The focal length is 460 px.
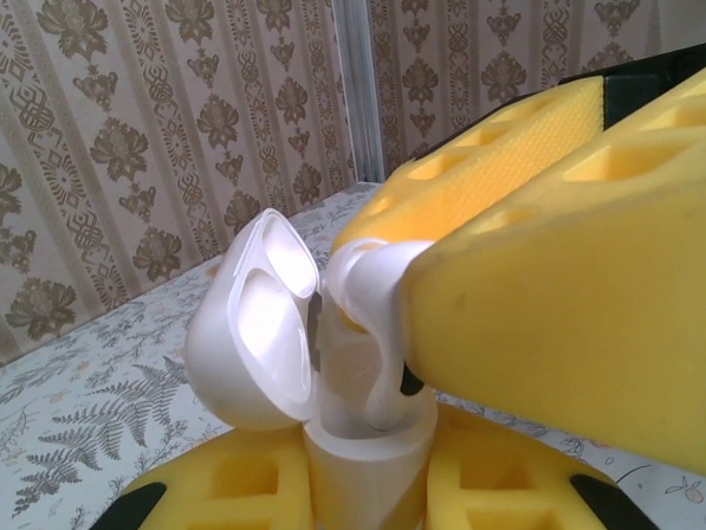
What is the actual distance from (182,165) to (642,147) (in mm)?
617

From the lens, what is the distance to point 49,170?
487mm

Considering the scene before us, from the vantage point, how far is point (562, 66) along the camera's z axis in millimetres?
600

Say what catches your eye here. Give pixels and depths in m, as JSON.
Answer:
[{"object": "white charging case", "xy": [362, 453], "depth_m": 0.064}, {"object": "lid", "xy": [254, 329], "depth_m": 0.069}]

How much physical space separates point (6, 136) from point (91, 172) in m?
0.084

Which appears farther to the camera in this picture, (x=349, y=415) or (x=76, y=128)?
(x=76, y=128)

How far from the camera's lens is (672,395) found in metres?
0.043

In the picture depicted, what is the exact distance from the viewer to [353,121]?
829mm

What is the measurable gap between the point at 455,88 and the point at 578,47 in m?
0.185

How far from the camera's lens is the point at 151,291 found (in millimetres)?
556

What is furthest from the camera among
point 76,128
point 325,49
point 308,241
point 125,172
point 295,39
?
point 325,49

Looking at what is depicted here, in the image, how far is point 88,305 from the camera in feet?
1.783

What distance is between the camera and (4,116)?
44.9cm

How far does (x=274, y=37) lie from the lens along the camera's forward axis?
67.3 centimetres

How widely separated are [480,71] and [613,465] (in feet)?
1.879

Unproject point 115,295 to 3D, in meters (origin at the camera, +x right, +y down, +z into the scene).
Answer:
(-0.291, 0.037, 0.566)

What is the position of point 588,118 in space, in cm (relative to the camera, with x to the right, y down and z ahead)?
(4.4, -2.7, 8.5)

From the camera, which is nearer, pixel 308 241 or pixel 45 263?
pixel 45 263
